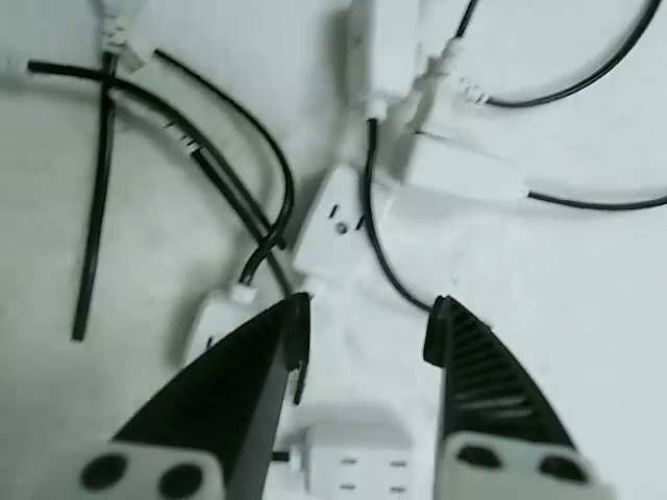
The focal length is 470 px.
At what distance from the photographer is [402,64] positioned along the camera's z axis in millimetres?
179

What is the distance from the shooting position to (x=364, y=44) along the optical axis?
0.604ft

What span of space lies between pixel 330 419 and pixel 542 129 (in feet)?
0.534

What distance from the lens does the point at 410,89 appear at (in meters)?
0.182

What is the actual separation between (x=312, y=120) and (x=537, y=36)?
0.105 meters

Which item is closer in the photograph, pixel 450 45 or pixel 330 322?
pixel 450 45

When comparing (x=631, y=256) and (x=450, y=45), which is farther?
(x=631, y=256)

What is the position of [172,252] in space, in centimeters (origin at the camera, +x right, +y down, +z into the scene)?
(-6.8, 0.4, 20.8)

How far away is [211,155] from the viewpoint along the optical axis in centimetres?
20.0

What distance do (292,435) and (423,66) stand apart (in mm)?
177

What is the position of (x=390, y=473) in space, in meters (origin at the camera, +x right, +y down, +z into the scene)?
(0.027, 0.098, 0.203)

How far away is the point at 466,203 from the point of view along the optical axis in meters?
0.193

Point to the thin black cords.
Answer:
(95,210)

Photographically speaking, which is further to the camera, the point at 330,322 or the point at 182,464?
the point at 330,322

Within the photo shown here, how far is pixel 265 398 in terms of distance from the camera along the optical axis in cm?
9.9

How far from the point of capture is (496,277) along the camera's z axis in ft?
0.712

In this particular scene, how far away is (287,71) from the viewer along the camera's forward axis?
0.204m

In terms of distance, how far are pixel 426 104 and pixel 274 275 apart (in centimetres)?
9.4
